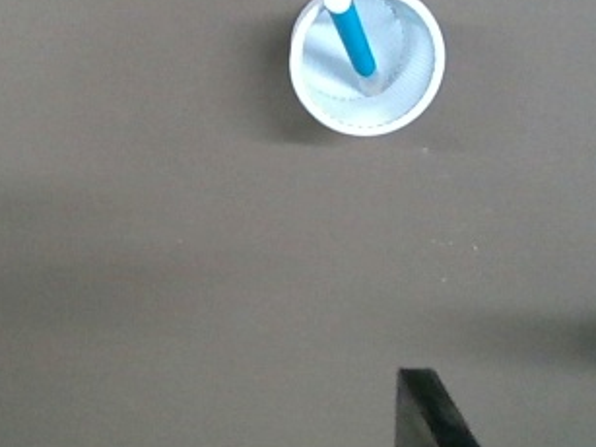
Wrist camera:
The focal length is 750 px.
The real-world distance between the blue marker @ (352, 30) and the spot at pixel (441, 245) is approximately 20.6 cm.
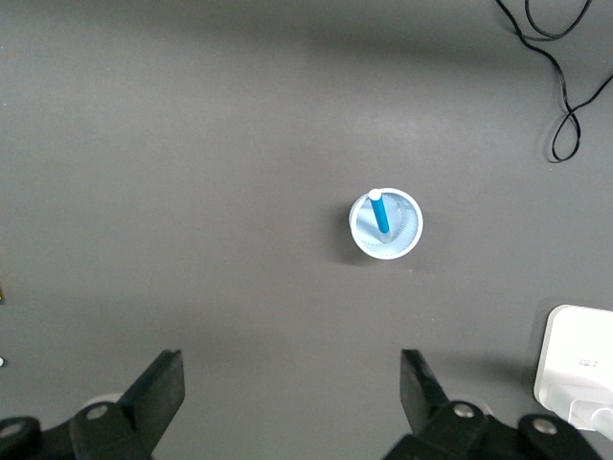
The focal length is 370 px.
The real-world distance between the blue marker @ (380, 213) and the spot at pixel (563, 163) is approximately 30.4 cm.
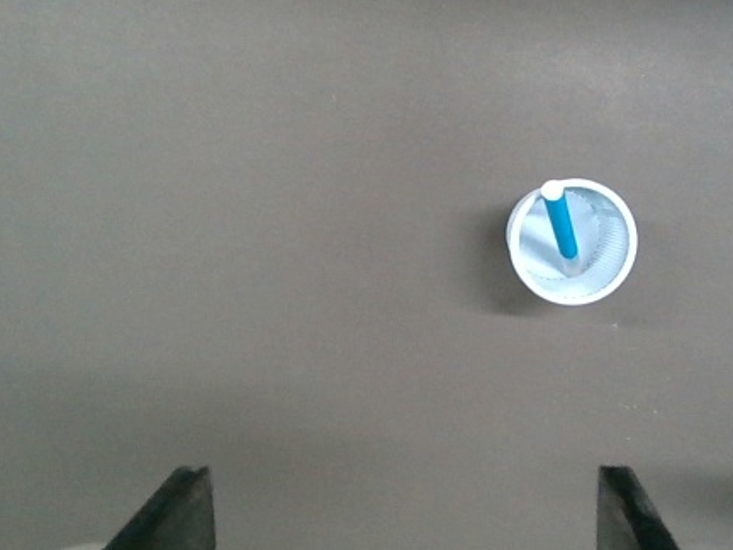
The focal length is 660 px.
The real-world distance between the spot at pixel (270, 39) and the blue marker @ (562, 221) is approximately 28.7 cm.
